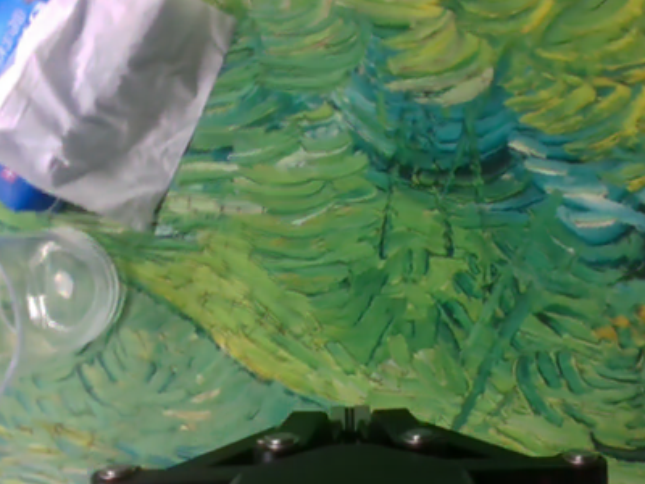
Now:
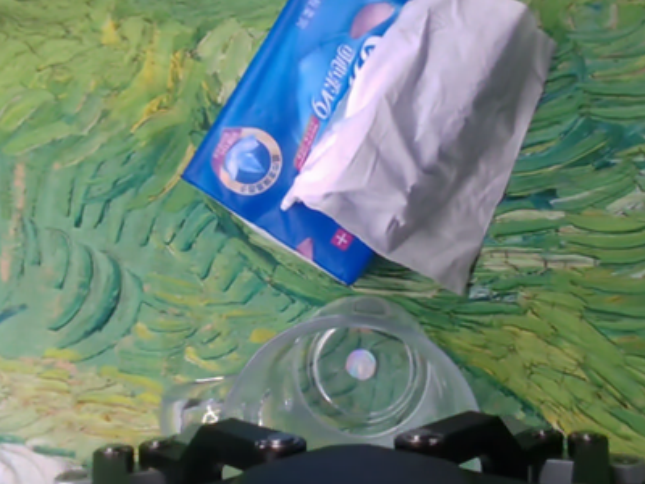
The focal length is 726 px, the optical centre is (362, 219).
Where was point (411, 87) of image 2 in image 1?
[67, 47]
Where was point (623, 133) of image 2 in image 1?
[291, 100]
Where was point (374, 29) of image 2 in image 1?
out of view
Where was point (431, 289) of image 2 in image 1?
[121, 225]
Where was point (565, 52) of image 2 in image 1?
[244, 28]
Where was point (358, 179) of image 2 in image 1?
[9, 121]
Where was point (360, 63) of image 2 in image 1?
[27, 25]
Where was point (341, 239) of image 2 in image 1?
[8, 173]
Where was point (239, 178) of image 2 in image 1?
out of view
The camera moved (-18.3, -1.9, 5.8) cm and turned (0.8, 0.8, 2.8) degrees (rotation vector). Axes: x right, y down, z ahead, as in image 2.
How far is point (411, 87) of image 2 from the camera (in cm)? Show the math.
Same point in image 1: (67, 47)
Lens distortion: small
Corrected for the turn = (67, 47) rotated by (-0.8, -0.8, -2.8) degrees = (48, 72)
Parallax in x = 48 - 411 = -363 px
Pixels from centre = 48 - 362 = -314 px
Depth = (focal length * move right - pixels from centre * move ahead) / parallax = (726 * (-18.3) - (-314) * 5.8) / (-363) = (-13285.8 - (-1821.2)) / (-363) = -11464.6 / (-363) = 31.6 cm
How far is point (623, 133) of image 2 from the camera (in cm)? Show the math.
Same point in image 1: (291, 100)
Lens distortion: small
Corrected for the turn = (291, 100) rotated by (-0.8, -0.8, -2.8) degrees = (275, 114)
Parallax in x = 275 - 623 = -348 px
Pixels from centre = 275 - 362 = -87 px
Depth = (focal length * move right - pixels from centre * move ahead) / parallax = (726 * (-18.3) - (-87) * 5.8) / (-348) = (-13285.8 - (-504.6)) / (-348) = -12781.2 / (-348) = 36.7 cm
